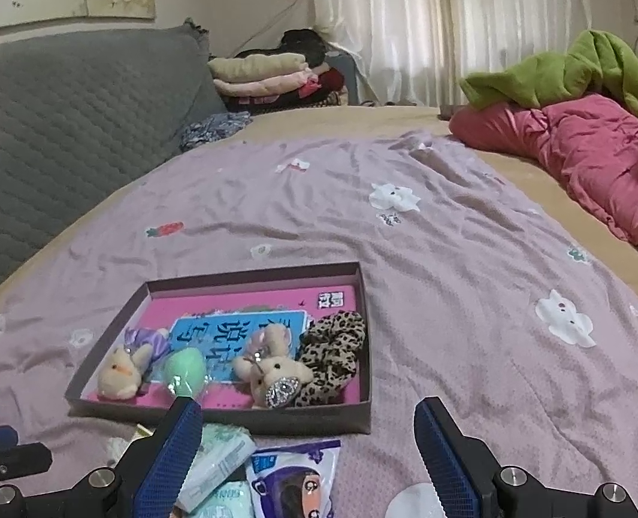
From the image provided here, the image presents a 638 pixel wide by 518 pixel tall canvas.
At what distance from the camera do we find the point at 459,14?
211.7cm

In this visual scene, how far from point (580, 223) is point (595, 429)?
0.482m

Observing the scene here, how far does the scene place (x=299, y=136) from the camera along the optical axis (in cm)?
120.6

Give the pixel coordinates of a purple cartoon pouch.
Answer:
(297, 512)

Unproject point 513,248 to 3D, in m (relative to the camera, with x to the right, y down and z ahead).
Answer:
(0.283, -0.022, 0.489)

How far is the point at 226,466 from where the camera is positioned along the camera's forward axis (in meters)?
0.218

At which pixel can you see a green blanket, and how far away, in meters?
(575, 69), 0.722 meters

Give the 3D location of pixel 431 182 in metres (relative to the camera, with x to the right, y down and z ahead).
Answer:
(0.219, -0.154, 0.695)

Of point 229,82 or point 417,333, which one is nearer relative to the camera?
point 417,333

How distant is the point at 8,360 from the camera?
1.217 feet

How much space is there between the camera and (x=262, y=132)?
54.43 inches

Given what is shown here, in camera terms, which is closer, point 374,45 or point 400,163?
point 400,163

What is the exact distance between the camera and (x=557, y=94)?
2.533 ft

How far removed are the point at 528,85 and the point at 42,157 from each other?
1274 millimetres

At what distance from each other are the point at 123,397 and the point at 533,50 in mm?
3188

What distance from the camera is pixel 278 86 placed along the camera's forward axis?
177.2 centimetres

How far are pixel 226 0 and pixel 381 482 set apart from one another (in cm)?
306.2

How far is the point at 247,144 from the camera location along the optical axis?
43.44 inches

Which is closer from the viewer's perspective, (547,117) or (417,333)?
(417,333)
